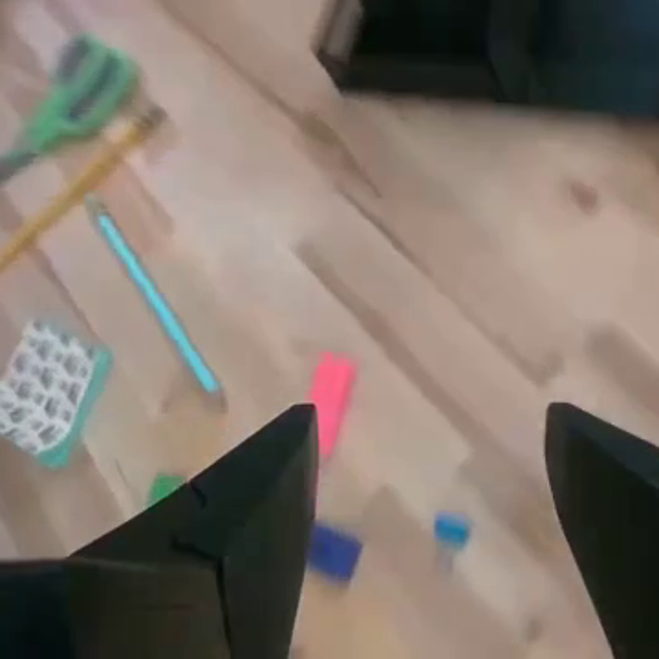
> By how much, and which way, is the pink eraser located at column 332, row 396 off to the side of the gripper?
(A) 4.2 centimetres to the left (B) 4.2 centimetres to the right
A
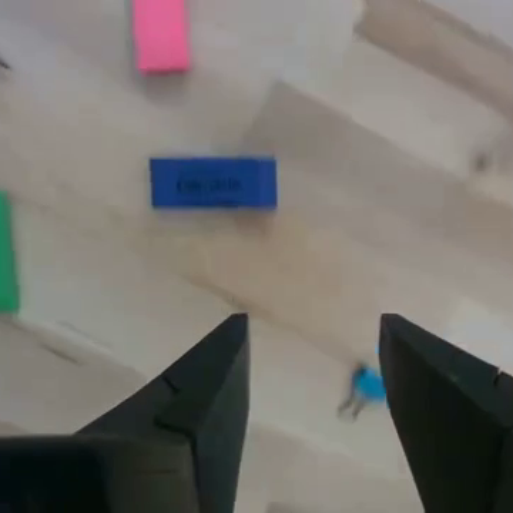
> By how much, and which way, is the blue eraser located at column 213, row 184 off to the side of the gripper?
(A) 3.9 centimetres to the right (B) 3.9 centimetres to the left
B
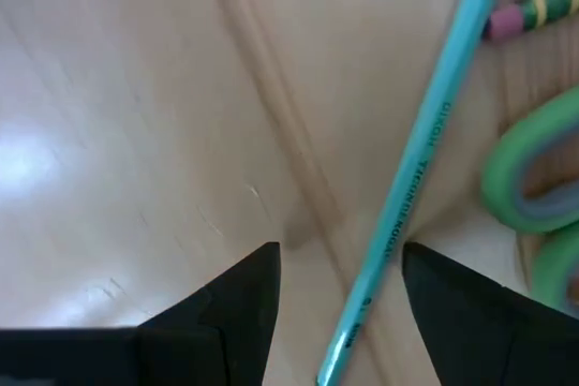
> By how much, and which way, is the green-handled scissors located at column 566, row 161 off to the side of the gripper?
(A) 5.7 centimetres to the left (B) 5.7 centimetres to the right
B
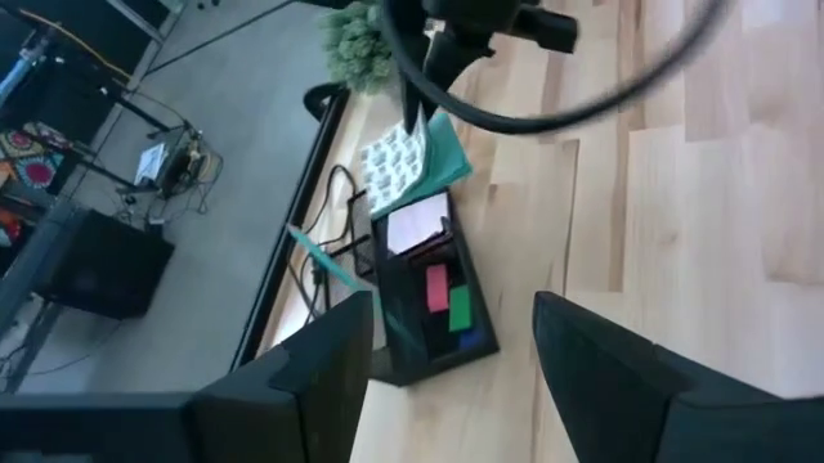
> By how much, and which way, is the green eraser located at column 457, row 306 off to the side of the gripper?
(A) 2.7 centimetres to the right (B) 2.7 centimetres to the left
A
